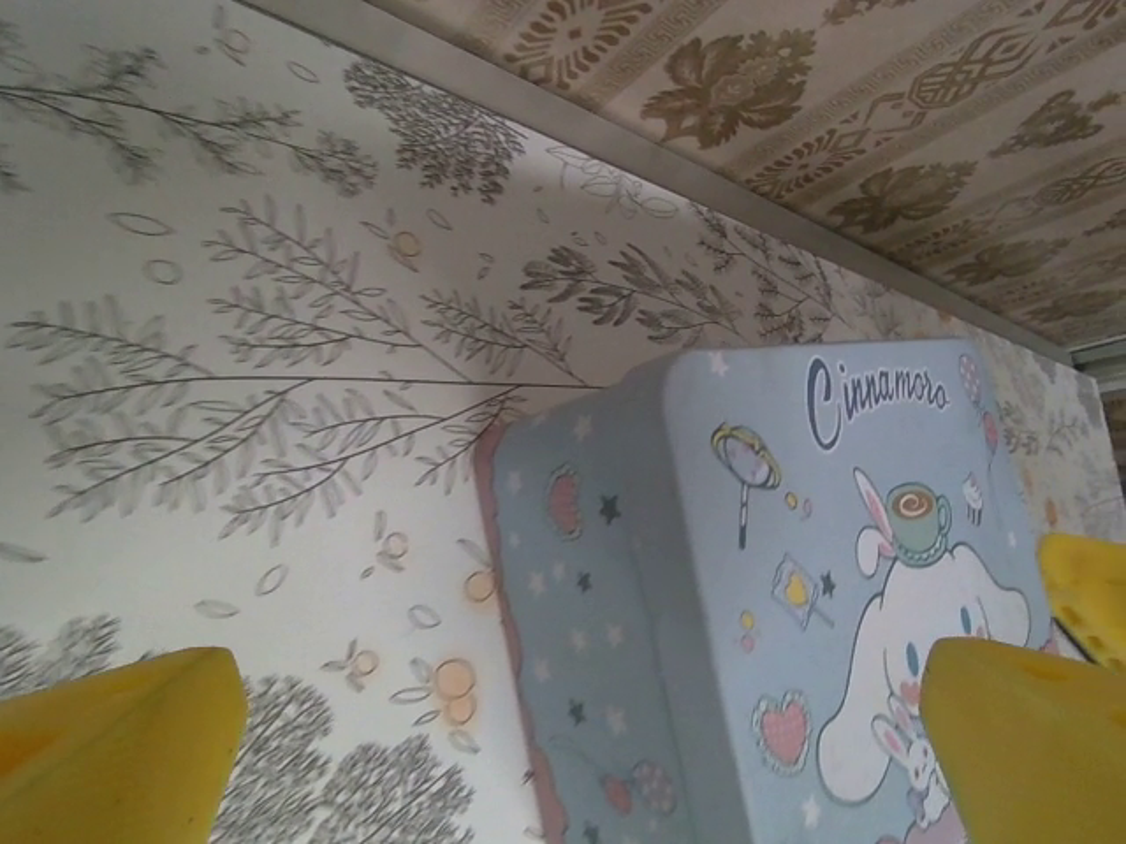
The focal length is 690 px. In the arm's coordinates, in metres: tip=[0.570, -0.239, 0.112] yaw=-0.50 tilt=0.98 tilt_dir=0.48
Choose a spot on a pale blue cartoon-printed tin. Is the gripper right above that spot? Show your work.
Pale blue cartoon-printed tin: pixel (741, 540)
Where the gripper would land: (343, 663)
Offset right in the picture ≈ 0.050 m
Offset up in the picture ≈ 0.023 m
Picture right, in the arm's axes = (cos(yaw), sin(yaw)) = (cos(-0.50), sin(-0.50)) = (0.878, -0.479)
Picture up, in the arm's axes = (-sin(yaw), cos(yaw)) = (0.479, 0.878)
Move = offset right × picture right + offset up × picture up = 0.050 × (0.878, -0.479) + 0.023 × (0.479, 0.878) = (0.055, -0.004) m
Goal = tip + move = (0.570, -0.239) + (0.055, -0.004) = (0.625, -0.243) m
Length of the move = √(0.055² + (-0.004)²) = 0.055 m
Lined up (within 0.02 m)? 0.055 ≥ 0.02, so no
